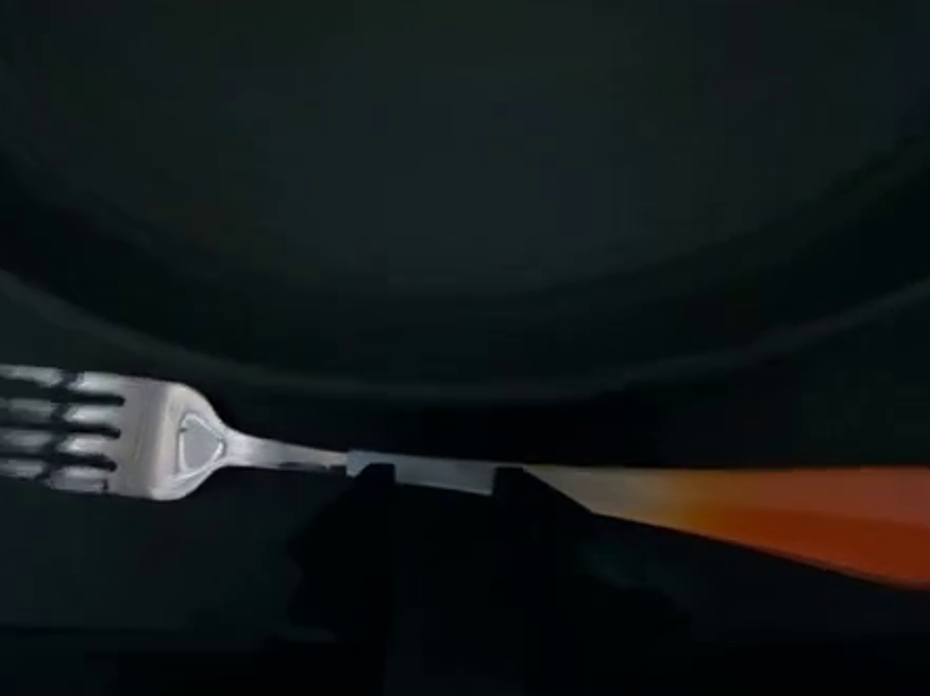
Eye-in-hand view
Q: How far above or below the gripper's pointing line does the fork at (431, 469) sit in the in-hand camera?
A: up: 0.5 cm
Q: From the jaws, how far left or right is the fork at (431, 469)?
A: left: 0.4 cm
